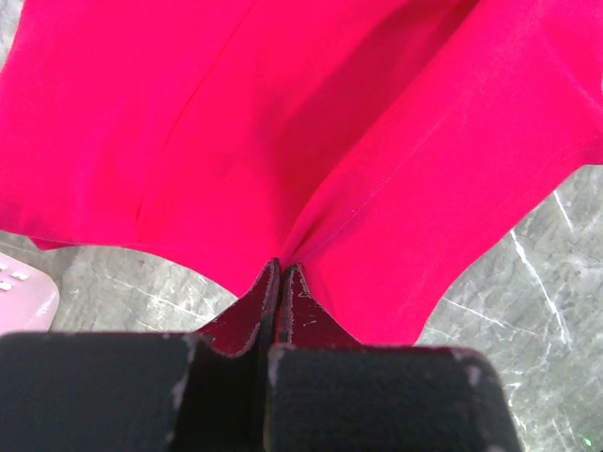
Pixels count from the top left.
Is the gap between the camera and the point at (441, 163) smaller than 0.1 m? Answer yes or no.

No.

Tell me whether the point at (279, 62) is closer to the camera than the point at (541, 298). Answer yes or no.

Yes.

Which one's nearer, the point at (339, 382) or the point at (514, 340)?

The point at (339, 382) is closer to the camera.

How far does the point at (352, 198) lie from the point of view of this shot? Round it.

It's 0.18 m away.

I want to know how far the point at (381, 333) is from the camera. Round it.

Approximately 0.22 m.

